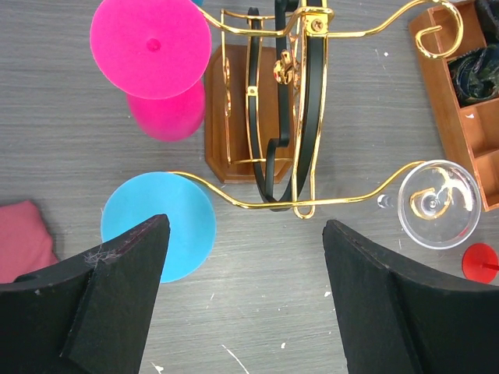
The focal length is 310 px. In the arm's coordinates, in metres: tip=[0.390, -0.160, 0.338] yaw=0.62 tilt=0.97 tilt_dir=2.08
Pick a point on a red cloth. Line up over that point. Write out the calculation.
Red cloth: at (26, 252)
Going straight down, the gripper lands at: (211, 216)
Offset right in the picture ≈ -0.243 m
Offset up in the picture ≈ -0.050 m
Picture right, in the arm's axes = (cos(yaw), sin(yaw)) = (cos(0.62), sin(0.62)) = (0.814, 0.581)
Picture up, in the arm's axes = (-sin(yaw), cos(yaw)) = (-0.581, 0.814)
Move = offset right * picture right + offset up * picture up = -0.243 * (0.814, 0.581) + (-0.050) * (-0.581, 0.814) = (-0.169, -0.182) m
Target = tip + move = (0.390, -0.160) + (-0.169, -0.182) = (0.221, -0.342) m
Length of the move = sqrt((-0.169)^2 + (-0.182)^2) = 0.248 m
Lined up already (within 0.02 m)? 0.248 >= 0.02, so no
